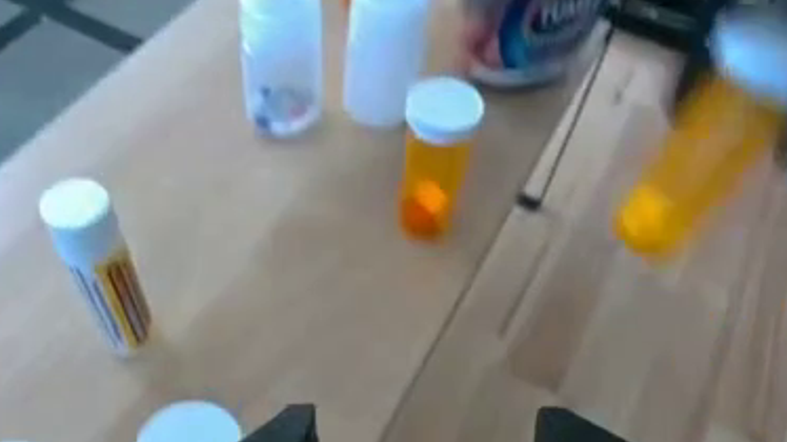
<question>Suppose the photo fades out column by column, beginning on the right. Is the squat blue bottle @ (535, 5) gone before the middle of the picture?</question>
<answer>yes</answer>
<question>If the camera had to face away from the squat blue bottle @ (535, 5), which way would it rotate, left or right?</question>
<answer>left</answer>
